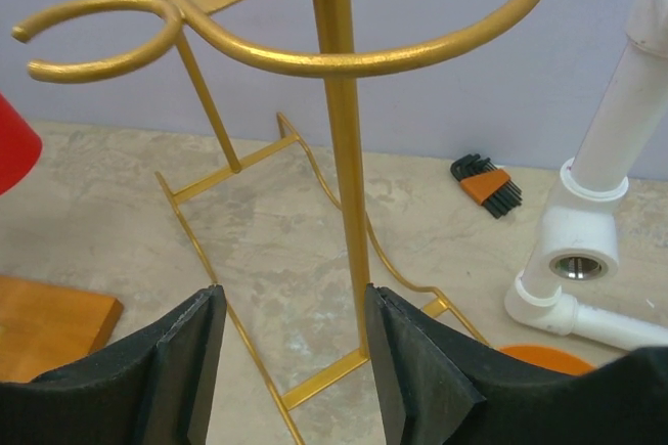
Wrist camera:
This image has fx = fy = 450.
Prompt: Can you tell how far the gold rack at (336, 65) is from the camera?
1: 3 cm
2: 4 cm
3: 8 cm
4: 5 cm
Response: 3: 8 cm

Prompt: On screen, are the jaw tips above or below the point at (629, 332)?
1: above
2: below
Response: 1: above

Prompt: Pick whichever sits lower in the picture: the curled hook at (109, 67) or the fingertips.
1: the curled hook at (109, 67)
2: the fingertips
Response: 2: the fingertips

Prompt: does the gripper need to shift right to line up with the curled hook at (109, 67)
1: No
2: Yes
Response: 1: No

